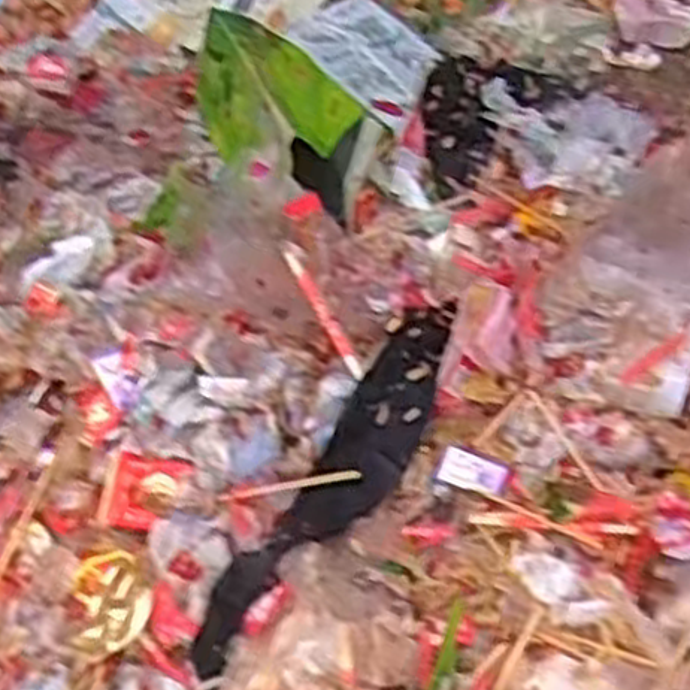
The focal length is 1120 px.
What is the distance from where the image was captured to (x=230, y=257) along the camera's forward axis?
1.440 metres

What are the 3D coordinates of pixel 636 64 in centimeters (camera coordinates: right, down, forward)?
(54.2, -52.0, 206.4)

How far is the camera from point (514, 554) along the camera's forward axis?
1.349 m

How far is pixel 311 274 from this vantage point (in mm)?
1503

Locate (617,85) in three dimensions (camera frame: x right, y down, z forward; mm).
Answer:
(492, -468, 2009)

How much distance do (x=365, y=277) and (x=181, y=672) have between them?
60.7cm

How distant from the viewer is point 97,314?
1401mm

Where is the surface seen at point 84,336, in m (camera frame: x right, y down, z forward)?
(-0.325, -0.010, 1.382)

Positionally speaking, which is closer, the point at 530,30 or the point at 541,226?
the point at 541,226

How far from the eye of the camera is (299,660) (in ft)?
3.962

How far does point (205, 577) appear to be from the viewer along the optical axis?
4.181 feet

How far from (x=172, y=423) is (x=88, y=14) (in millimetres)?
914

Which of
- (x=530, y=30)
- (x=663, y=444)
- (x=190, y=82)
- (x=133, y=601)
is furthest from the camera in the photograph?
(x=530, y=30)

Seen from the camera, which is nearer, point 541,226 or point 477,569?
point 477,569

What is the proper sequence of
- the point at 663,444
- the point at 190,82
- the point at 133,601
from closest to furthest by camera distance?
the point at 133,601
the point at 663,444
the point at 190,82

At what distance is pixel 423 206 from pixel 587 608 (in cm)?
64.4

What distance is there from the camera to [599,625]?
4.385 ft

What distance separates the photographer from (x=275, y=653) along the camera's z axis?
1212 millimetres

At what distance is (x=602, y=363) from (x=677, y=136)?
546mm

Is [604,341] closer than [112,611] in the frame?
No

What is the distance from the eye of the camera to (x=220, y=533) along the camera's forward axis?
4.343ft

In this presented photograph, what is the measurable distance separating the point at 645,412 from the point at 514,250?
29.3 centimetres

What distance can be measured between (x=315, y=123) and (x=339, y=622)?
2.309ft
